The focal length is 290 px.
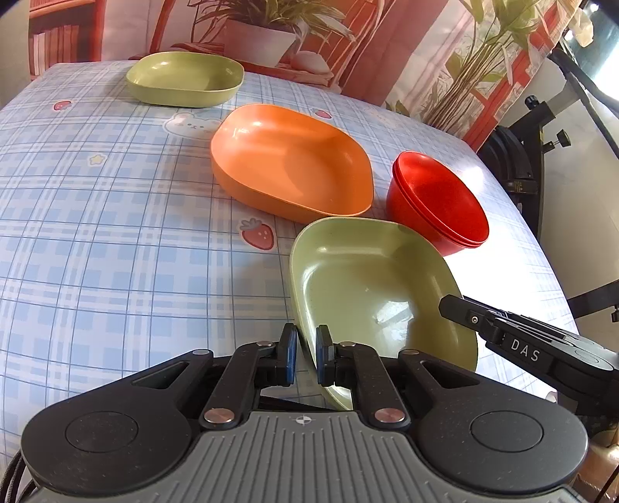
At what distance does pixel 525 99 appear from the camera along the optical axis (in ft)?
2.146

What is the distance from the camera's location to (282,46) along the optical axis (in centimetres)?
45.7

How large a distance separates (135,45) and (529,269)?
0.824 m

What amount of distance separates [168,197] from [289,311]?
12.8 cm

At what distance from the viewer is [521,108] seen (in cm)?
67.7

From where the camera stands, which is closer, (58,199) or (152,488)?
(152,488)

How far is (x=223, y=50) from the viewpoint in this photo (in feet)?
1.452

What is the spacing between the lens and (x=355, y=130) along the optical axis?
38.0 cm

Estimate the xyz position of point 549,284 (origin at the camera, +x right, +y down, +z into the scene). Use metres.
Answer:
(0.443, 0.043, 0.380)

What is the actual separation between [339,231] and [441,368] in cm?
13.7

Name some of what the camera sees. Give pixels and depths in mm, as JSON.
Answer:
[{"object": "green plate", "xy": [371, 293], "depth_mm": 206}, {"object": "orange plate", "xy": [293, 163], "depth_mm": 279}, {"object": "exercise bike", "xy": [542, 154], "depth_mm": 620}, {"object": "checked tablecloth", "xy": [96, 231], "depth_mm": 167}]

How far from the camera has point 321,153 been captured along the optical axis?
29.8 centimetres

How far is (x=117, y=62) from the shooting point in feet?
1.027

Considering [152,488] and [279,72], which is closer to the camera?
[152,488]

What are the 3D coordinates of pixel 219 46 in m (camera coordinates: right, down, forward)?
(-0.165, -0.419, 0.433)

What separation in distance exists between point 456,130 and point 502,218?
406 mm

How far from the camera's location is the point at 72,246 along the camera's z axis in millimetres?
154

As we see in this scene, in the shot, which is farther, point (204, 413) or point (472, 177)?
point (472, 177)
